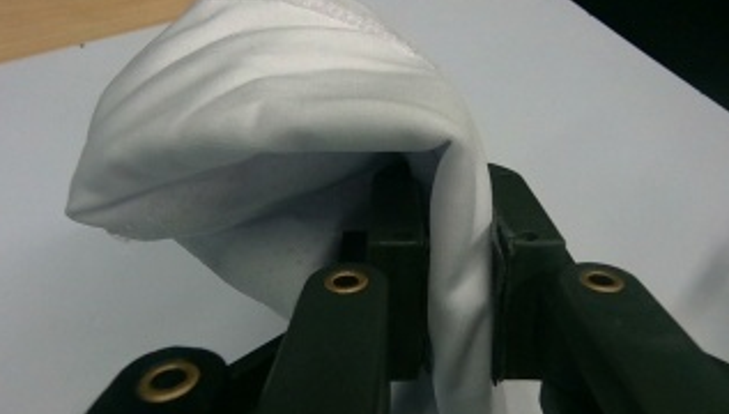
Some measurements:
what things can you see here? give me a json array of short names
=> ["white cloth", "dark gripper", "pale surface", "wood-coloured surface"]
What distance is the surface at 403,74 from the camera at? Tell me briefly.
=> 9.2 cm, roughly.
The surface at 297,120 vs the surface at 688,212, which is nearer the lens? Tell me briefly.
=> The surface at 297,120, it seems.
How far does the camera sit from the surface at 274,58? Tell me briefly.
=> I'd say 8.8 cm.
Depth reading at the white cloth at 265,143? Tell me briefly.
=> Around 8.3 cm.
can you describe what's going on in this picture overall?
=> a dark gripper is pinching a folded piece of white fabric between its two jaws. the fabric bulges up and droops over to the left, above a pale, plain surface. there's a bit of wood-coloured surface in the top left corner and a dark area in the top right.
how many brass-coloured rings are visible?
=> there are three brass-coloured rings.
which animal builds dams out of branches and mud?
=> beavers build dams out of branches and mud.
